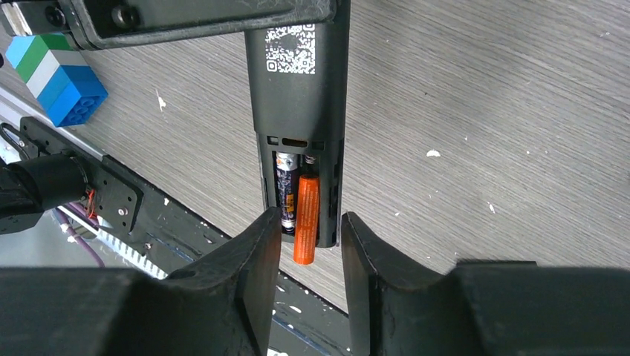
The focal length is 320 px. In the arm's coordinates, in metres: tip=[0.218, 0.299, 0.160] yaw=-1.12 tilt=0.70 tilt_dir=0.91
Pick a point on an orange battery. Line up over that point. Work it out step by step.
Orange battery: pixel (307, 222)
Where the gripper would land: (310, 215)
Offset right in the image ≈ 0.000 m
Offset up in the image ≈ -0.003 m
Image right, in the arm's axes = (cos(yaw), sin(yaw)) = (cos(-1.12), sin(-1.12)) = (0.436, -0.900)
Image up, in the arm's axes = (-sin(yaw), cos(yaw)) = (0.900, 0.436)
Move = offset right * image right + offset up * image up = 0.000 * (0.436, -0.900) + (-0.003) * (0.900, 0.436) = (-0.003, -0.001) m
Target = tip + move = (0.218, 0.299) + (-0.003, -0.001) = (0.215, 0.298) m
Length of the move = sqrt((-0.003)^2 + (-0.001)^2) = 0.003 m
Lined up before the move (within 0.02 m)? 0.003 < 0.02, so yes
